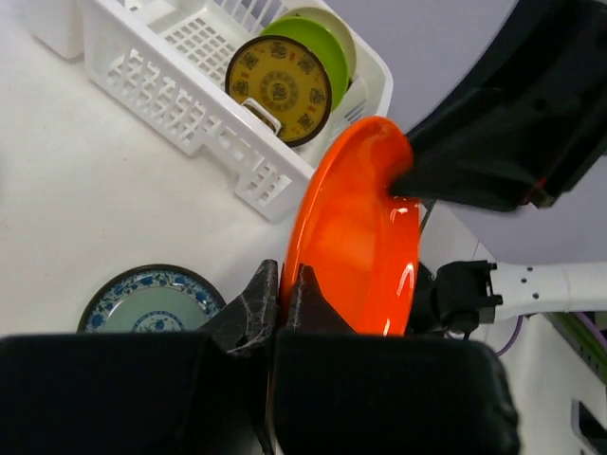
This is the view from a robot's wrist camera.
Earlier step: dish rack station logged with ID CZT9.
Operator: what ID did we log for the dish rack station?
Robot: The dish rack station ID is CZT9.
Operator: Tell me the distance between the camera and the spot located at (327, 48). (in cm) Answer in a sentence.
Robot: In camera coordinates, the spot located at (327, 48) has a depth of 51.0 cm.
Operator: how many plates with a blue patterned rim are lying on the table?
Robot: There is one on the table.
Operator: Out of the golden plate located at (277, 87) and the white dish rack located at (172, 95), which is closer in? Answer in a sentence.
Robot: The golden plate located at (277, 87) and the white dish rack located at (172, 95) differ in depth, and the closer of them is the white dish rack.
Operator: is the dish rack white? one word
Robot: Yes
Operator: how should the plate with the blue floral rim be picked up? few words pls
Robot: Grip the rim gently
